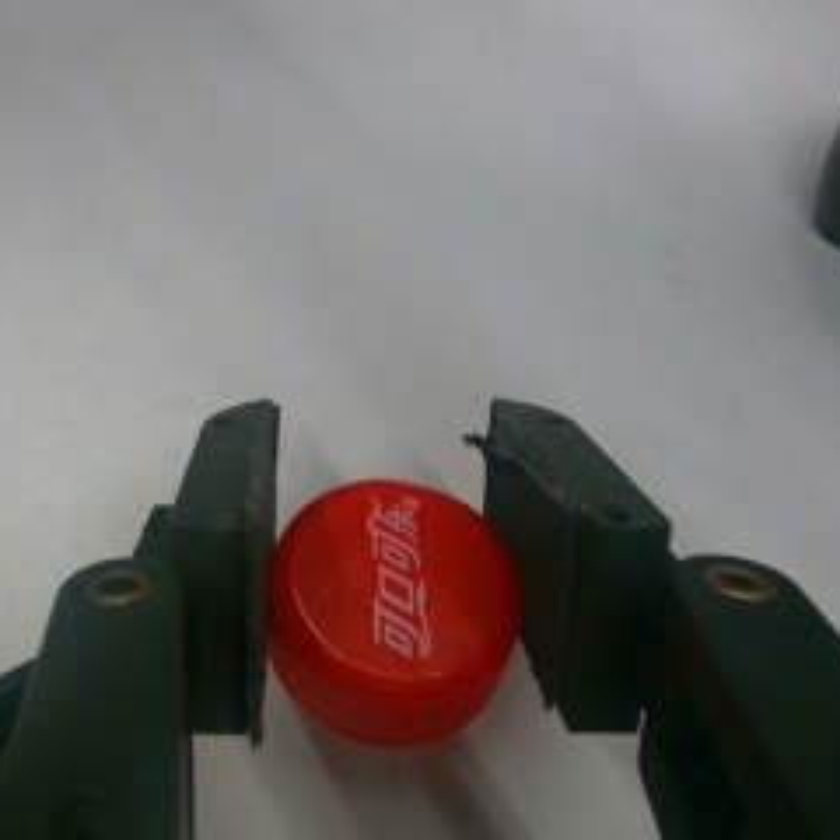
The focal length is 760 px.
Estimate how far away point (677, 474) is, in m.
0.115
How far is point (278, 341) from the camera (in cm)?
13.0
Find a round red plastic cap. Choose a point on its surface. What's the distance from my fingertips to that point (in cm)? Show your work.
Where the fingertips would meet: at (374, 463), depth: about 11.2 cm
Round red plastic cap: at (397, 610), depth: about 7.3 cm
Forward = object depth - fingertip depth = 7.3 - 11.2 = -3.9 cm
Right of the fingertips: about -0.1 cm
Down from the fingertips: about 1.2 cm
Total distance = sqrt(forward^2 + right^2 + down^2) = sqrt((-3.9)^2 + (-0.1)^2 + 1.2^2) = 4.1 cm
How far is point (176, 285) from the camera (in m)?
0.137
